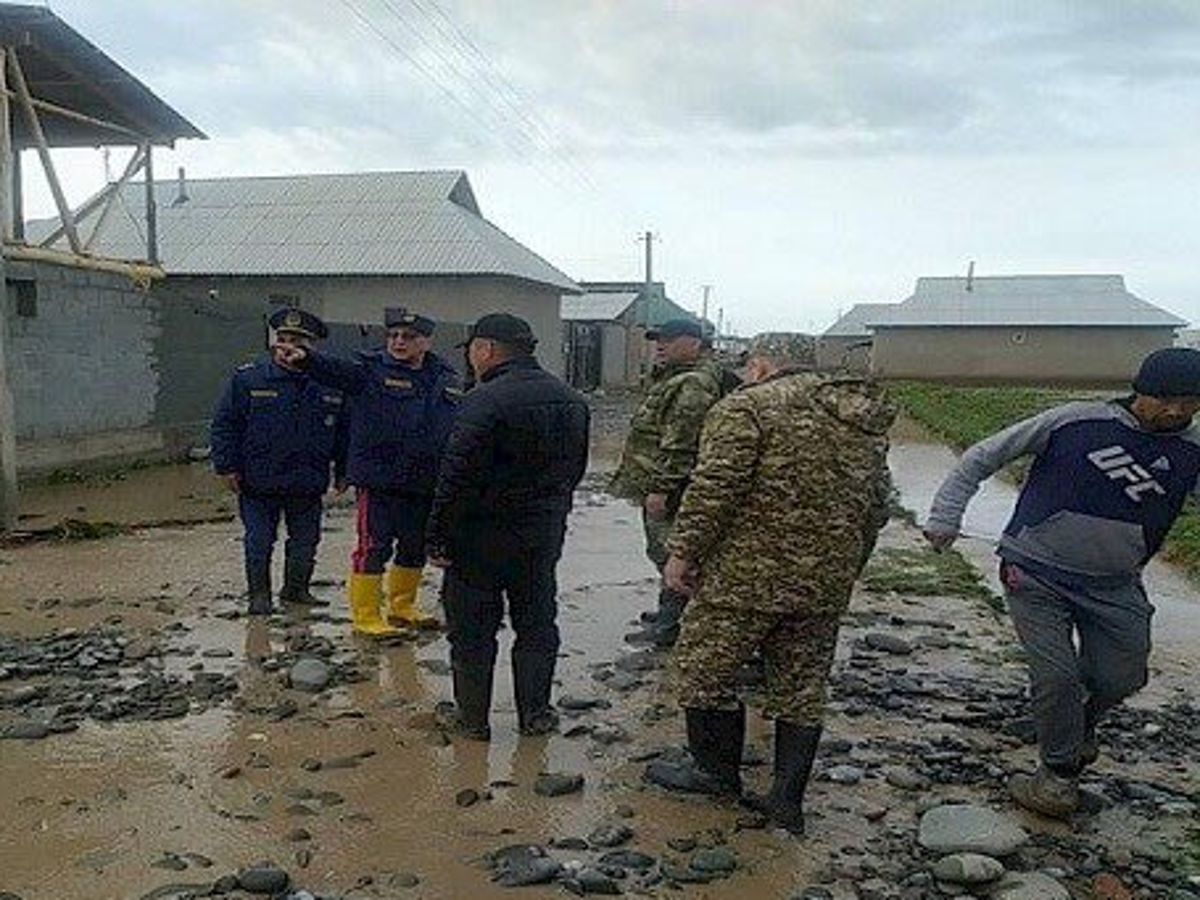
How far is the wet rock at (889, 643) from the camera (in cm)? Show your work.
Opposite edges: (863, 638), (915, 650)
Actual size ≈ 29.2 cm
Size in the image = sqrt((915 - 863)^2 + (650 - 638)^2) = 53 px
Focal length ≈ 1070 px
Distance = focal length * actual size / size in the image = 1070 * 29.2 / 53 = 589.5 cm
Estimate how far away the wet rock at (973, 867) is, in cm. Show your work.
Opposite edges: (932, 869), (1005, 869)
Actual size ≈ 22.3 cm
Size in the image = 1005 - 932 = 73 px
Distance = focal length * actual size / size in the image = 1070 * 22.3 / 73 = 326.9 cm
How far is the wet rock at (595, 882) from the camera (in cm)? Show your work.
Opposite edges: (561, 881), (618, 881)
Actual size ≈ 17.1 cm
Size in the image = 618 - 561 = 57 px
Distance = focal length * actual size / size in the image = 1070 * 17.1 / 57 = 321.0 cm
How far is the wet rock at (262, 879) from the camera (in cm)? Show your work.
Opposite edges: (234, 879), (291, 879)
Actual size ≈ 16.4 cm
Size in the image = 291 - 234 = 57 px
Distance = focal length * actual size / size in the image = 1070 * 16.4 / 57 = 307.9 cm
